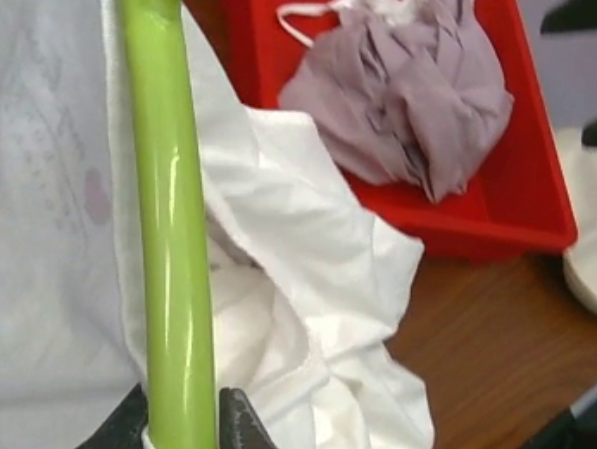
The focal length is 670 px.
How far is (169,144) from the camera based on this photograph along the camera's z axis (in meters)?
0.109

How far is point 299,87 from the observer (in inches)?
22.50

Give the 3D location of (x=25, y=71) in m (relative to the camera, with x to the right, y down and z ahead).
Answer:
(-0.064, -0.036, 0.155)

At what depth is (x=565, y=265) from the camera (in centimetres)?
64.3

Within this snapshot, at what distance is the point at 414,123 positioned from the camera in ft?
1.804

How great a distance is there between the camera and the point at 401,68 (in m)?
0.550

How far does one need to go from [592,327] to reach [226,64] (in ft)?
1.402

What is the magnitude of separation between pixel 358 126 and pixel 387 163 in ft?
0.128

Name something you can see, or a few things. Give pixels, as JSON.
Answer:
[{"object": "lime-green hanger", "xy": [168, 215]}]

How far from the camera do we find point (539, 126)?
629 millimetres

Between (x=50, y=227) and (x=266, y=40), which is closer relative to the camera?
(x=50, y=227)

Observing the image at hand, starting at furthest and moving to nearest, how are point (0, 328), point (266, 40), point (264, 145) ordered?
point (266, 40), point (264, 145), point (0, 328)

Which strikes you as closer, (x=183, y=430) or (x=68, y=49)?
(x=183, y=430)

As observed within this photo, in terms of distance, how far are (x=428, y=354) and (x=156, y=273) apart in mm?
482

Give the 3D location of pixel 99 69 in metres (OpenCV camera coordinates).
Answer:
(-0.039, -0.030, 0.131)

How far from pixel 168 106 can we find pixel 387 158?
47.2cm

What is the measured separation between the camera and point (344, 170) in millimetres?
573

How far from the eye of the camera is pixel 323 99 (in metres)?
0.573
